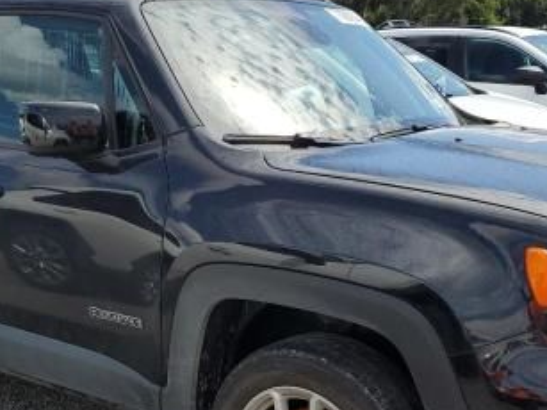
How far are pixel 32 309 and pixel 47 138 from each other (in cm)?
68

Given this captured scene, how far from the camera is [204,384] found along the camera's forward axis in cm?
302

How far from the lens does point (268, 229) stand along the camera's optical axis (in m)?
2.76

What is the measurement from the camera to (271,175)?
2844 mm

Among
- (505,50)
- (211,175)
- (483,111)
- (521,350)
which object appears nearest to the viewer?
(521,350)

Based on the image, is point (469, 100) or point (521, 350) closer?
point (521, 350)

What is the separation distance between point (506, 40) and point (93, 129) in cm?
781

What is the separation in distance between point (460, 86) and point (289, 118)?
5.88 meters

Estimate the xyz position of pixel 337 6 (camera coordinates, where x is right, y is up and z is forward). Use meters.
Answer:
(0.28, 0.87, 4.30)

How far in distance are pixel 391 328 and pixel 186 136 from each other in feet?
3.15

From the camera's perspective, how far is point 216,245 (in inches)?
112

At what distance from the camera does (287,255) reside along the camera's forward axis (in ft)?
8.86

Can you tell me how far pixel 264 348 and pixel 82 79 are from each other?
122cm

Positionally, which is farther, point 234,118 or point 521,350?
point 234,118

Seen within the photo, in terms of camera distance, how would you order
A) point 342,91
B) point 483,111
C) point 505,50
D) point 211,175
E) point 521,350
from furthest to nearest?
point 505,50 > point 483,111 > point 342,91 > point 211,175 > point 521,350

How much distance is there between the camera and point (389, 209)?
2.59m

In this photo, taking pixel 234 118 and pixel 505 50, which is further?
pixel 505 50

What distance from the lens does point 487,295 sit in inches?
95.1

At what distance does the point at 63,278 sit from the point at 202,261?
67 cm

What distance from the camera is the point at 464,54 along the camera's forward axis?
10.3m

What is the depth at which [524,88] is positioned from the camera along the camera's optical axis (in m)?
9.94

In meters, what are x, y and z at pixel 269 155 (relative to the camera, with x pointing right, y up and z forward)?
(-0.01, 0.15, 2.97)

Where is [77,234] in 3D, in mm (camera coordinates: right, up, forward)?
(-663, -100, 3235)
